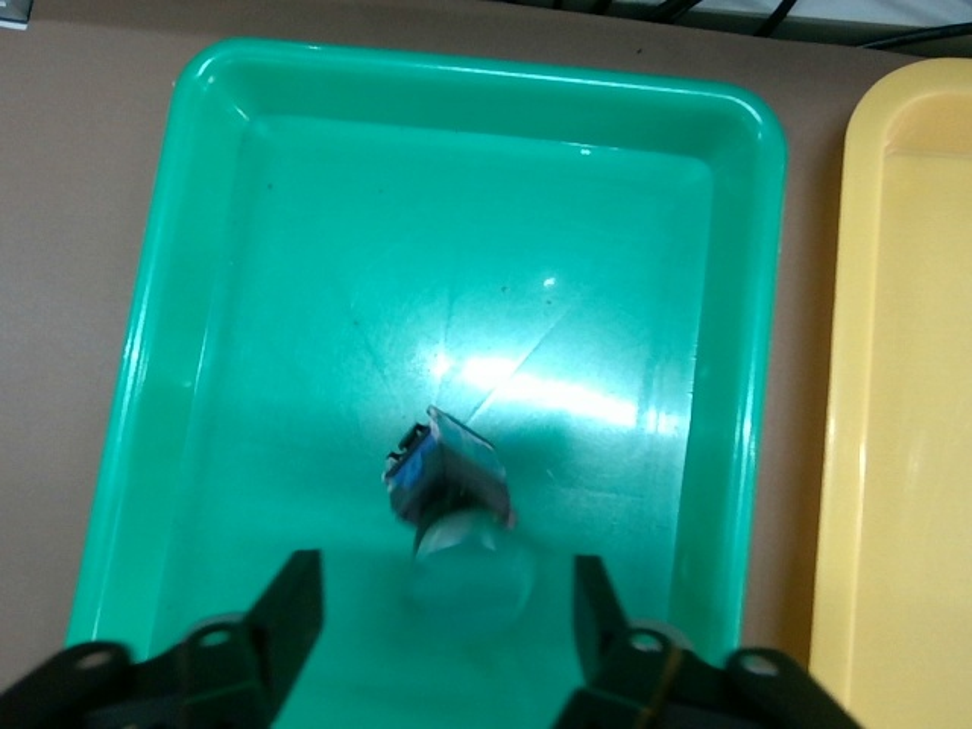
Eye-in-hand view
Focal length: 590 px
### What vertical correction in the tool frame aligns the tool tip with the green button at (448, 486)? Answer in m.
Offset is 0.016 meters up.

### Moving forward 0.057 meters along where it's aimed, does the hand stay short of the green button at (448, 486)?
no

